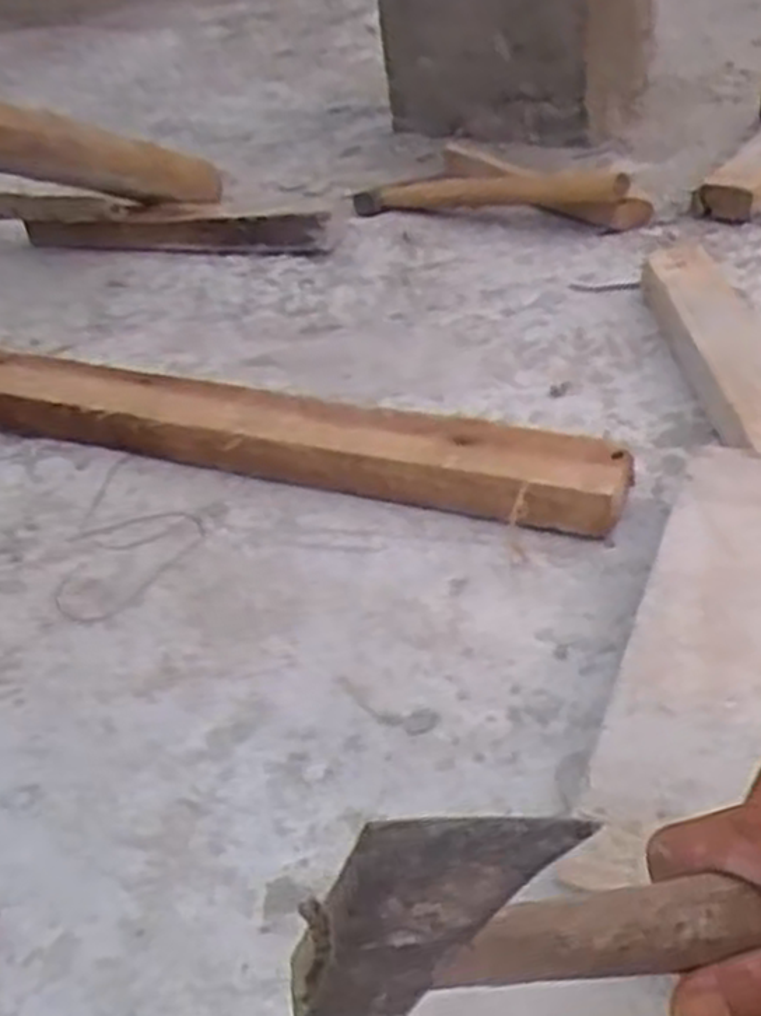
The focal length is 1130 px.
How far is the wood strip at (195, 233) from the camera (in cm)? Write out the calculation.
Opposite edges: (27, 233), (326, 233)
True size ≈ 32.9 cm
Apparent size = 326 − 27 = 299 px
Depth = focal length × true size / apparent size = 1130 × 32.9 / 299 = 124.3 cm
